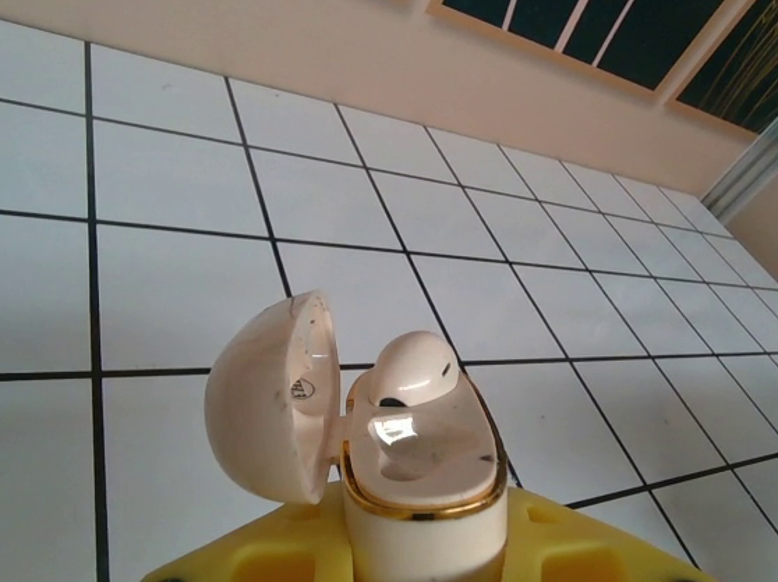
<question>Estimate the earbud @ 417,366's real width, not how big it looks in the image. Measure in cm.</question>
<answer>I'd say 1.5cm.</answer>
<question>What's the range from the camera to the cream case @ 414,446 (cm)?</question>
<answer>The depth is 8.0cm.</answer>
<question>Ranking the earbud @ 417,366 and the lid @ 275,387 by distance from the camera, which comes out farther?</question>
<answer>The earbud is the more distant one.</answer>
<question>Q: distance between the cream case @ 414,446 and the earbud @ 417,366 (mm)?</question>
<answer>About 14mm, straight-line.</answer>
